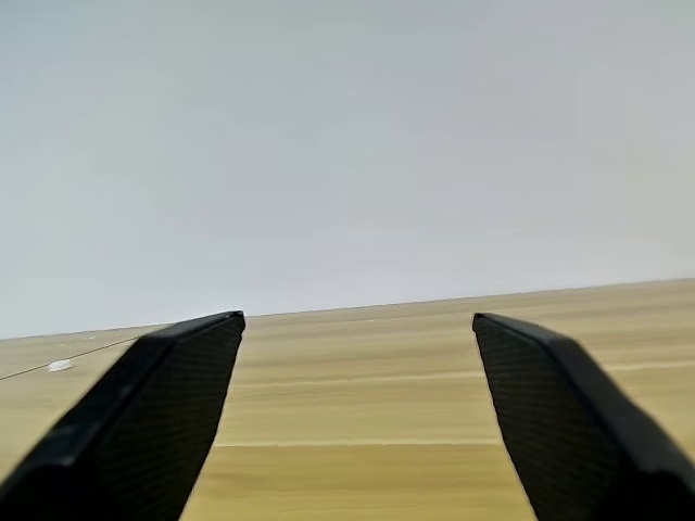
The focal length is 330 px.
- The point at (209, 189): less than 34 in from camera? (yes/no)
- yes
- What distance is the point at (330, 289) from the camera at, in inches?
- roughly 23.4 in
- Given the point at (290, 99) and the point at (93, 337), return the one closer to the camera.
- the point at (290, 99)
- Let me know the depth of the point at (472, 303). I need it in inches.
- roughly 21.3 in
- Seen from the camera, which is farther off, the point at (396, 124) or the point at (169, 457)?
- the point at (396, 124)
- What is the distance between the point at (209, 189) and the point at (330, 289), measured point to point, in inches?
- roughly 10.7 in
